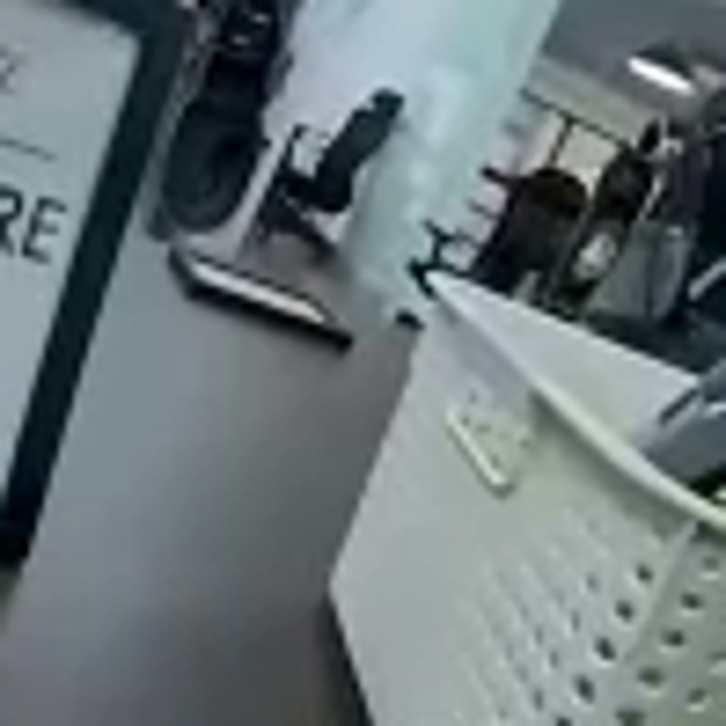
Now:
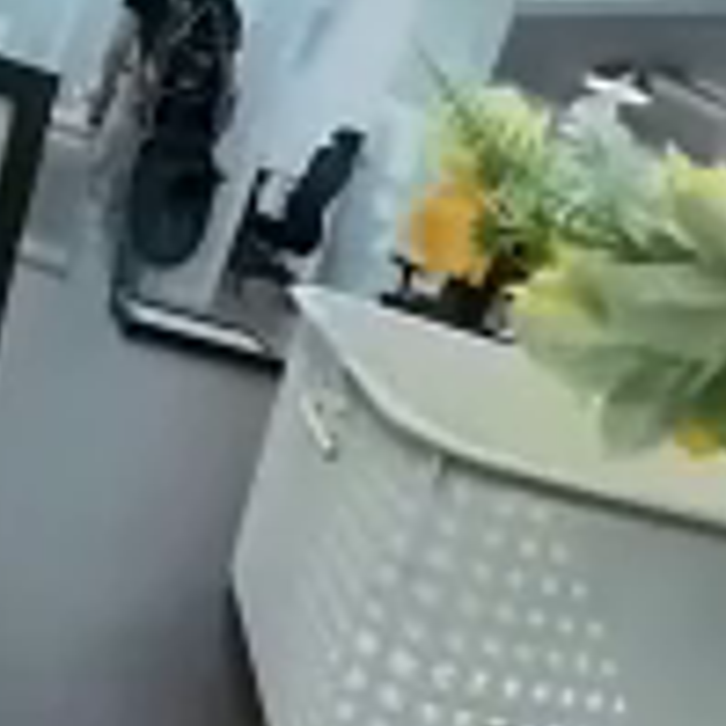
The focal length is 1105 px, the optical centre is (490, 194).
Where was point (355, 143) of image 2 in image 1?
[394, 105]
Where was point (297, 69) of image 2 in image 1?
[344, 28]
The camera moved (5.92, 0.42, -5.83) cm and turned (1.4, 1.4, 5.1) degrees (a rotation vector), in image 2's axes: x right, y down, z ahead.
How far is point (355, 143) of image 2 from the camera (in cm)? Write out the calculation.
Same point in image 1: (394, 105)
Lens distortion: small
Without the rotation = (394, 105) rotated by (-1.4, -1.4, -5.1) degrees = (361, 142)
Parallax in x = 361 - 355 = 6 px, too small to triangulate
Estimated depth ~ 541.1 cm
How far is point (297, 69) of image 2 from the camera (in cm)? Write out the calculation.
Same point in image 1: (344, 28)
Lens distortion: small
Without the rotation = (344, 28) rotated by (-1.4, -1.4, -5.1) degrees = (304, 70)
Parallax in x = 304 - 297 = 7 px, too small to triangulate
Estimated depth ~ 527.3 cm
